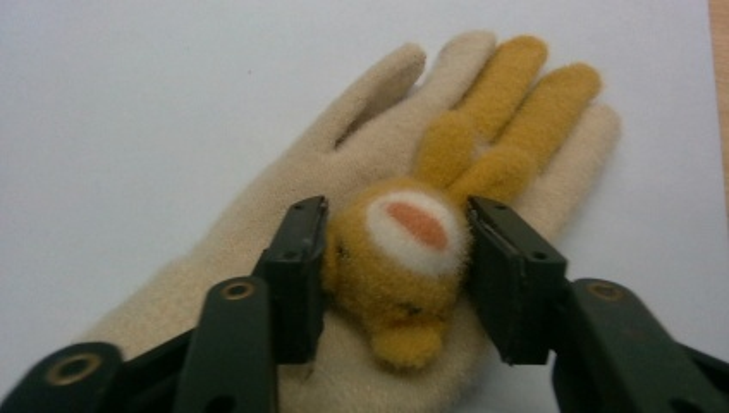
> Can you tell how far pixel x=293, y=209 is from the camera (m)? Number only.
0.095
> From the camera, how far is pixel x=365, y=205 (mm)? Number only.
93
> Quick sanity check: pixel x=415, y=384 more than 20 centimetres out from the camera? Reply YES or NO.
NO
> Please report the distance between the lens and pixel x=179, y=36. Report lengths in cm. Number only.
18.0
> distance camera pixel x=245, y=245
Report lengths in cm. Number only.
10.0
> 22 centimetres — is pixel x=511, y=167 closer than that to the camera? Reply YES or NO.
YES
